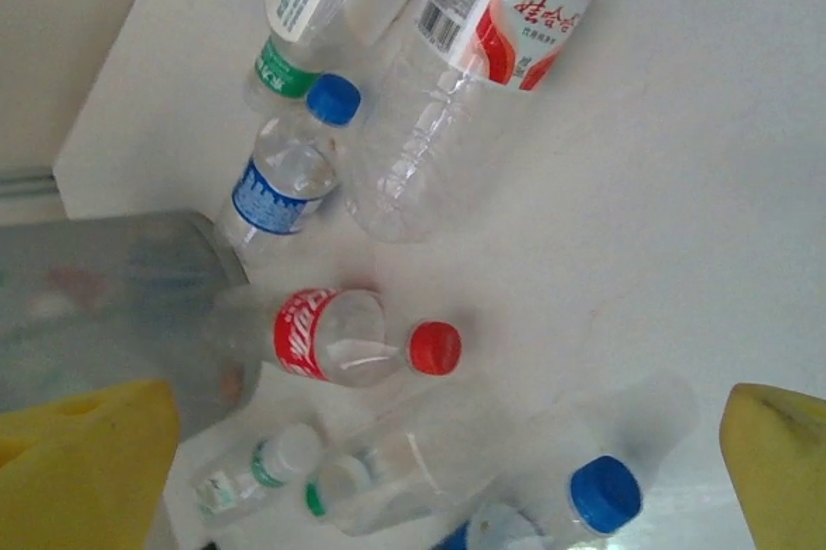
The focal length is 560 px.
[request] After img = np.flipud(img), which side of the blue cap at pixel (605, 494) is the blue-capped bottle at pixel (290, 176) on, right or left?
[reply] left
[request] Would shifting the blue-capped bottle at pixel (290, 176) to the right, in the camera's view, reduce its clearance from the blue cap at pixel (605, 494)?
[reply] yes
